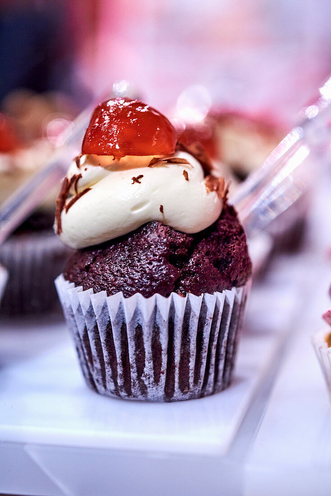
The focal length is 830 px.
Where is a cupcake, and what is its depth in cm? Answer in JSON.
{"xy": [149, 259], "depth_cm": 22.3}
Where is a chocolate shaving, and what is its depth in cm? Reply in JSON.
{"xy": [61, 204], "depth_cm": 23.7}
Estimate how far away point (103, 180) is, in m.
0.230
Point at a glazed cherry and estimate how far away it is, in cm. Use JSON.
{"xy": [128, 130], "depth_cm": 22.4}
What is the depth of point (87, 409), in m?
0.226
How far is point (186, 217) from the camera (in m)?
0.224
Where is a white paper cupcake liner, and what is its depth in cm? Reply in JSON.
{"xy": [154, 341], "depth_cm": 22.7}
